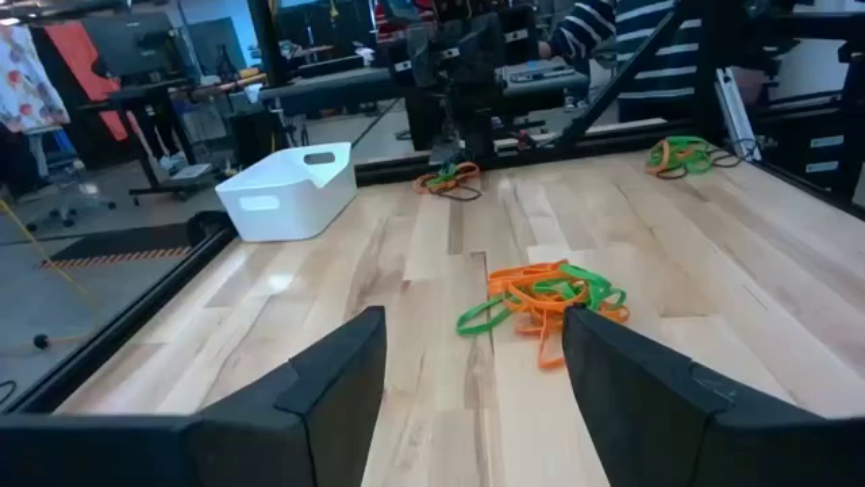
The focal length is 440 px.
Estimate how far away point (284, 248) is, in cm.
57.3
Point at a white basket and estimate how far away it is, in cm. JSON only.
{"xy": [287, 196], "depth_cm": 55.2}
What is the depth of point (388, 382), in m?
0.327
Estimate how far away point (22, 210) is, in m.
3.917
